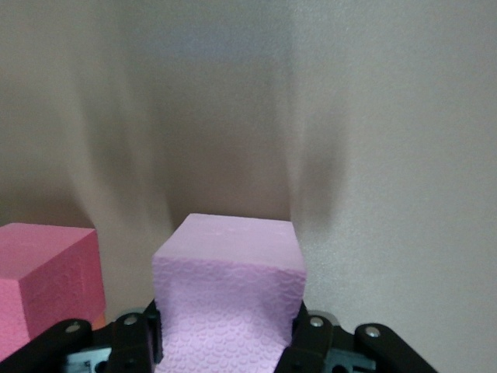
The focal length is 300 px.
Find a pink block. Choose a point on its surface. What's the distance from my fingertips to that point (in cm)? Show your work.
Where the fingertips would meet: at (232, 303), depth: about 16.4 cm
Pink block: at (230, 273), depth: about 11.4 cm
Ahead = object depth - fingertip depth = 11.4 - 16.4 = -5.0 cm
Right of the fingertips: about 0.3 cm
Down from the fingertips: about -3.0 cm
Straight-line distance = sqrt(ahead^2 + right^2 + down^2) = sqrt((-5.0)^2 + 0.3^2 + (-3.0)^2) = 5.8 cm
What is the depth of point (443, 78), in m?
0.150
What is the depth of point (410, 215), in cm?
17.0
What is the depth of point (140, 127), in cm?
17.1
